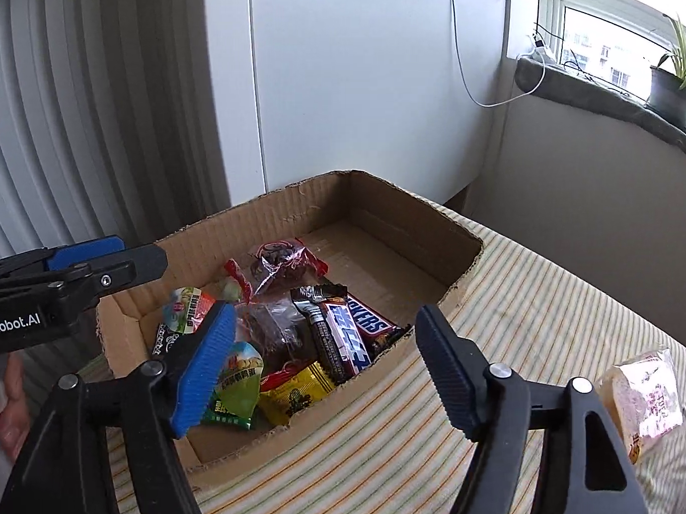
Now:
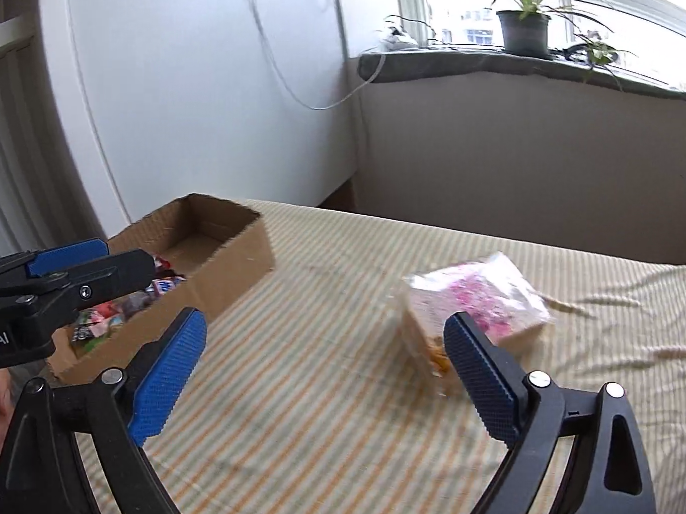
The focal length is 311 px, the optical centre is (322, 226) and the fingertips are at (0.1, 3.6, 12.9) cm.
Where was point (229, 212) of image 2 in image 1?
[416, 215]
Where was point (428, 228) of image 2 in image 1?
[598, 292]
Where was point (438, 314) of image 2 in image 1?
[639, 413]
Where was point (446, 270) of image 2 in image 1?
[643, 363]
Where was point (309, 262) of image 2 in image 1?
[499, 306]
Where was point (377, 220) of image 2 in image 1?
[555, 268]
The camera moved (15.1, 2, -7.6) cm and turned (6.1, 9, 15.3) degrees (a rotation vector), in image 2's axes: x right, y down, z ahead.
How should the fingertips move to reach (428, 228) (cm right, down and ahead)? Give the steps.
Match in image 1: (598, 292)
Lens distortion: too large to triangulate
Depth by eye ≈ 34.9 cm
Right of the camera ≈ 12.4 cm
Down from the camera ≈ 0.1 cm
Offset = (right, down, depth) - fingertips = (12.4, 0.1, 34.9) - (0.1, 3.6, 12.9) = (12.3, -3.5, 22.0) cm
Is that point where the fingertips would close? no
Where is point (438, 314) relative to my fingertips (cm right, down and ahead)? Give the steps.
Match in image 1: (639, 413)
Lens distortion: too large to triangulate
Depth by eye ≈ 19.5 cm
Right of the camera ≈ 7.9 cm
Down from the camera ≈ 6.0 cm
Offset = (right, down, depth) - fingertips = (7.9, 6.0, 19.5) - (0.1, 3.6, 12.9) = (7.8, 2.4, 6.6) cm
Is that point where the fingertips would close? no
